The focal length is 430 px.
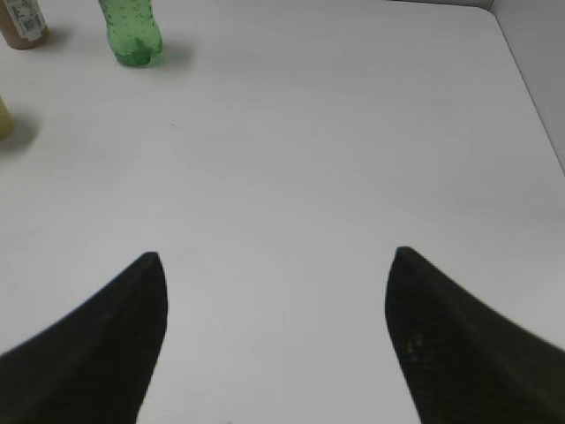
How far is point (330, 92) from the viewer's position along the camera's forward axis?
0.502 meters

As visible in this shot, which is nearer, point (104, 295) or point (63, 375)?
point (63, 375)

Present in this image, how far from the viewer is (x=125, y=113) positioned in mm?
465

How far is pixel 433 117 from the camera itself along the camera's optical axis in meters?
0.485

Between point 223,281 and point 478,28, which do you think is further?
point 478,28

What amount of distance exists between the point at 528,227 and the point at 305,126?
0.236 meters

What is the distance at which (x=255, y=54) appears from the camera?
21.17 inches

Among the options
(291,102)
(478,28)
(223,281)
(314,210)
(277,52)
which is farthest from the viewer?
(478,28)

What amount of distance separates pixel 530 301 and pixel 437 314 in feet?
1.057

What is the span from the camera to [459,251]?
38.3 centimetres

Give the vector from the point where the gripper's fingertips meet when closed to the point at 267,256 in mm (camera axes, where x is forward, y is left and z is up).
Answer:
(250, 13, -27)

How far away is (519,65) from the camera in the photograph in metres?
0.546

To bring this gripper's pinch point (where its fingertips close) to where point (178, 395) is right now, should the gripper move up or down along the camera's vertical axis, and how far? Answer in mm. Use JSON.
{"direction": "down", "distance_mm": 113}

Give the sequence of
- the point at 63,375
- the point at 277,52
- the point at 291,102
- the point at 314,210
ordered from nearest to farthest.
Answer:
the point at 63,375, the point at 314,210, the point at 291,102, the point at 277,52

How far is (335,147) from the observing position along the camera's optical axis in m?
0.450

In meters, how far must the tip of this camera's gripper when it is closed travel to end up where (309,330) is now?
0.228

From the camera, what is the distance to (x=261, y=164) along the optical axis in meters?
0.432

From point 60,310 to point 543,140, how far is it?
1.618 feet

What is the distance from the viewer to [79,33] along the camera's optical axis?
0.544 m

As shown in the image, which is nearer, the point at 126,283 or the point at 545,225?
the point at 126,283

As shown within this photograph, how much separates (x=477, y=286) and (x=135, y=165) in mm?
329

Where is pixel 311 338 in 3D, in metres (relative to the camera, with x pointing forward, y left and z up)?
(0.331, -0.020, -0.109)

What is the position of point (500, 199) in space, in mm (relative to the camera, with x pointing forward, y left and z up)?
(420, -208, -3)

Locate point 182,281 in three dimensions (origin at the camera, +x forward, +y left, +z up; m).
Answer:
(0.354, 0.083, -0.070)

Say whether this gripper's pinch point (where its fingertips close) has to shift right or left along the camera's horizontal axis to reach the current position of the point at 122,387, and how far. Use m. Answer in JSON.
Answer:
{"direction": "left", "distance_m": 0.032}

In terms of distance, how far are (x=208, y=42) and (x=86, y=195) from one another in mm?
257

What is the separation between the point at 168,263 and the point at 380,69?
0.346m
